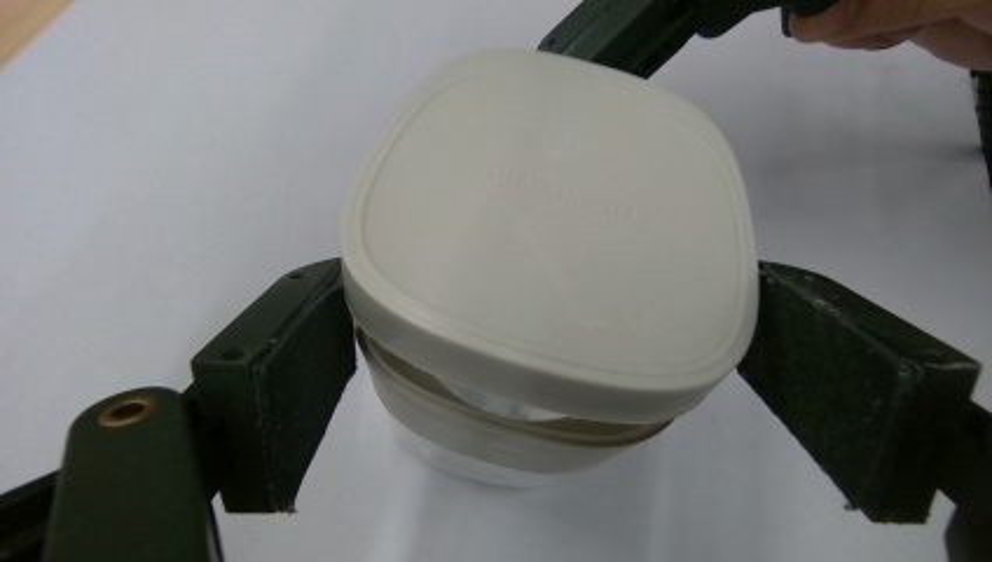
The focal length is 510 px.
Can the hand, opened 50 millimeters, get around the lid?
no

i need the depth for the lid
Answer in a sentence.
It's about 81 millimeters away.

